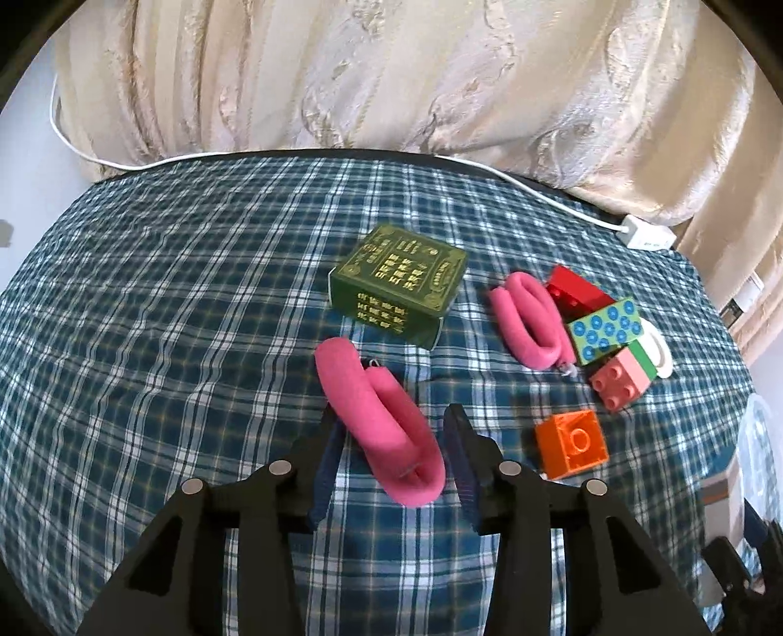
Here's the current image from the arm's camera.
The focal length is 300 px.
To slide the orange cube @ column 572, row 444 toward the centre of the photo, which side of it should you push on, left or right? right
A curtain drawn sideways across the camera's view hides the pink U-shaped tube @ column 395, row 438 sooner than the orange cube @ column 572, row 444. Was it drawn from the left or right? left
If you moved each item into the custom-cut foam slot meant for the other, which would drop in easily, the dark green cube @ column 398, row 283 or the orange cube @ column 572, row 444? the orange cube
Suppose the robot's fingers can barely span the dark green cube @ column 398, row 283. Would they span the orange cube @ column 572, row 444? yes
